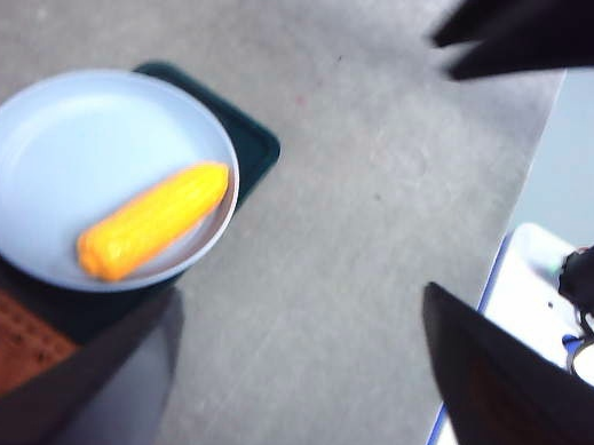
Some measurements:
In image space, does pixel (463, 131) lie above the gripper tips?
Yes.
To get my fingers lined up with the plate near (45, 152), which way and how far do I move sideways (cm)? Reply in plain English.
The side-to-side move that centers the gripper on the plate near (45, 152) is 21.7 centimeters left.
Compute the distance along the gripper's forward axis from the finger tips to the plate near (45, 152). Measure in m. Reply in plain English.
Along the gripper's pointing direction, the plate near (45, 152) lies ahead of the fingertips by 0.310 meters.
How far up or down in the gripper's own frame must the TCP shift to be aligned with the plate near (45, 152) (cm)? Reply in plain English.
In the end effector's frame, the vertical correction needed to align with the plate near (45, 152) is 6.5 centimeters down.
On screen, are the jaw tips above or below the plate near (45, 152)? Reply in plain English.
In the 2D image, the jaw tips are below the plate near (45, 152).
